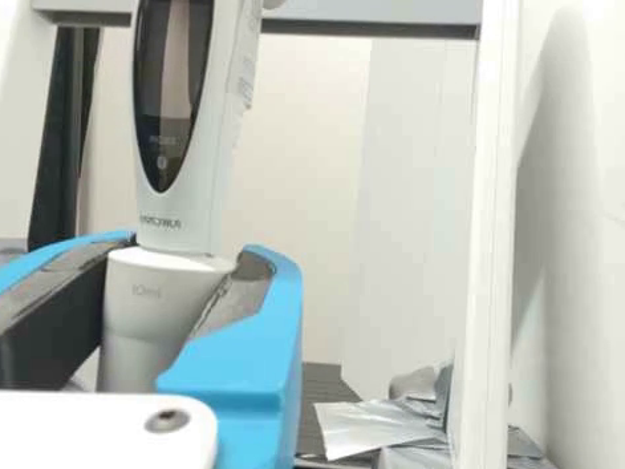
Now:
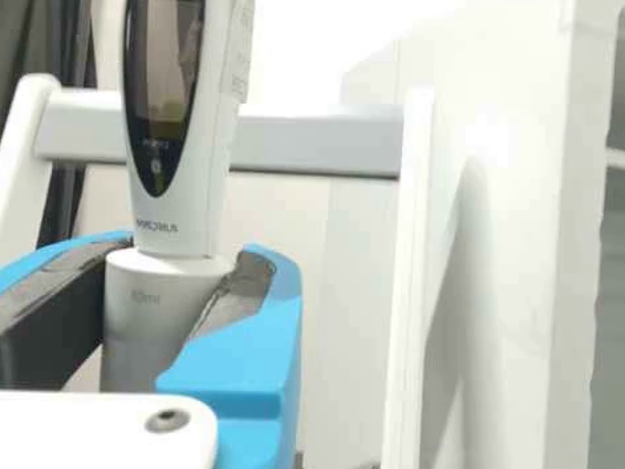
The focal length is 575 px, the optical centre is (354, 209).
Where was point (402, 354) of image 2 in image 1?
[487, 239]
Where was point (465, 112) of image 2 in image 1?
out of view
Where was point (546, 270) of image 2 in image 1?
out of view
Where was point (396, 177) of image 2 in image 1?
[474, 27]
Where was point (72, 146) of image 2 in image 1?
[77, 1]
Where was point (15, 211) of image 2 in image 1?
[16, 80]
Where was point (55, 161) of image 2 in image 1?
[59, 17]
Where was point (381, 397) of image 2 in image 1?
[439, 300]
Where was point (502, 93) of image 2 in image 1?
out of view
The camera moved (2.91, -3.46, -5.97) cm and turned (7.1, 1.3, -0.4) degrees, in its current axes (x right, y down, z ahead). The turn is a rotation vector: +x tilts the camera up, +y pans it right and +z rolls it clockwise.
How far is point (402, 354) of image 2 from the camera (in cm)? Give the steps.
Same point in image 1: (487, 239)
Lens distortion: small
Corrected for the turn = (487, 239) rotated by (-7.1, -1.3, 0.4) degrees = (475, 312)
Disparity in x = 475 - 402 = 73 px
Pixels from centre = 475 - 354 = 121 px
Depth = (focal length * move right - pixels from centre * move ahead) / disparity = (575 * 2.91 - 121 * (-5.97)) / 73 = (1673.25 - (-722.37)) / 73 = 2395.62 / 73 = 32.8 cm
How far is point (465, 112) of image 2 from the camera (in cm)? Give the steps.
Same point in image 1: out of view, so can't triangulate
Depth ≈ 41.6 cm
